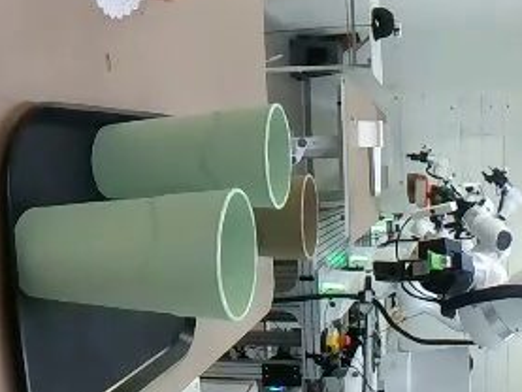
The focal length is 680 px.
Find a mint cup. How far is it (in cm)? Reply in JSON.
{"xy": [174, 255], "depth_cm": 40.7}
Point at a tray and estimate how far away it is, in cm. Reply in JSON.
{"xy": [85, 359], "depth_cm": 53.6}
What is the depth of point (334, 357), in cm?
252.8
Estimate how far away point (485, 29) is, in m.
4.934
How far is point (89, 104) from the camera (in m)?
0.563
